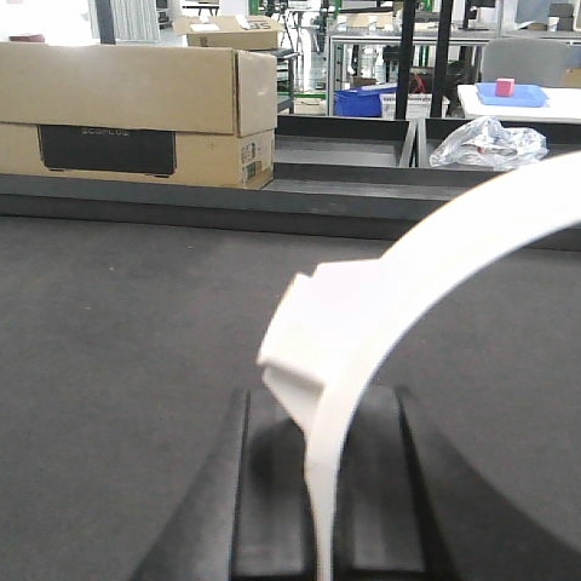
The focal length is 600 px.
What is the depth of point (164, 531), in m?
0.078
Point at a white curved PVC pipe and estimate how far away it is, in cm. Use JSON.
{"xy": [340, 317], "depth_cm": 9.4}
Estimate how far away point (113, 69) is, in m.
0.963
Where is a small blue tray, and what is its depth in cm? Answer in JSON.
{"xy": [529, 96], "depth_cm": 215.9}
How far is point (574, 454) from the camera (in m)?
0.561
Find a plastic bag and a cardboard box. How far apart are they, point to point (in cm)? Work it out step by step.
Plastic bag: pixel (481, 142), depth ≈ 162.1 cm
Cardboard box: pixel (104, 111), depth ≈ 99.1 cm
Gap across the image ≈ 79.5 cm
Depth gap = 162.1 − 99.1 = 63.0 cm
Straight-line distance = √(gap across the image² + depth gap²) = √(79.5² + 63.0²) = 101.4 cm
